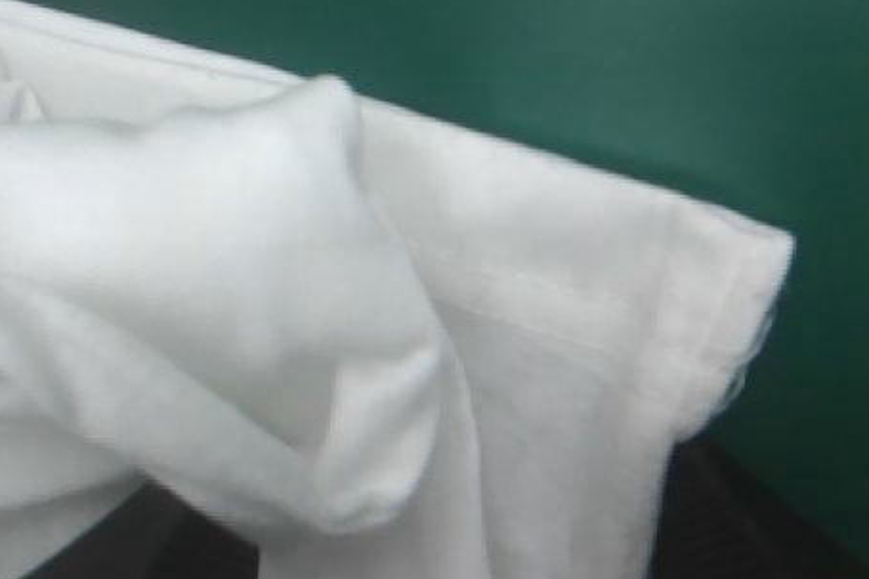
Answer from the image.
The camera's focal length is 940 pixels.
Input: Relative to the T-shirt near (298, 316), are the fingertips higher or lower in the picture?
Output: Lower.
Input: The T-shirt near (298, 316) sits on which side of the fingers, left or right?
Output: Left.
